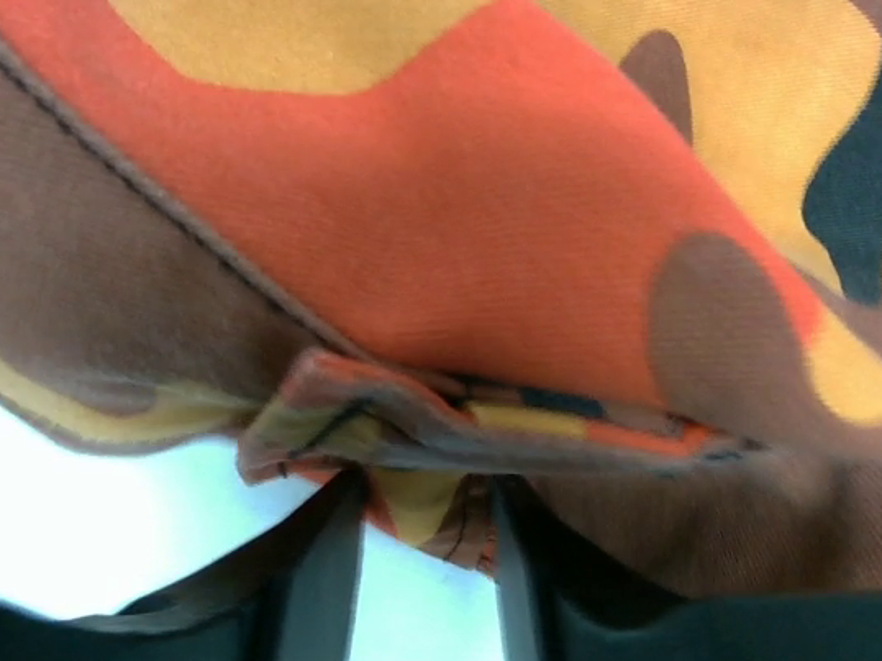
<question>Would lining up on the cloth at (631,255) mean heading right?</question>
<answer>Yes.</answer>
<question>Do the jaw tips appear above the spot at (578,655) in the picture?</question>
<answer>Yes.</answer>
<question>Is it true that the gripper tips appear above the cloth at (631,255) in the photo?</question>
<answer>No.</answer>
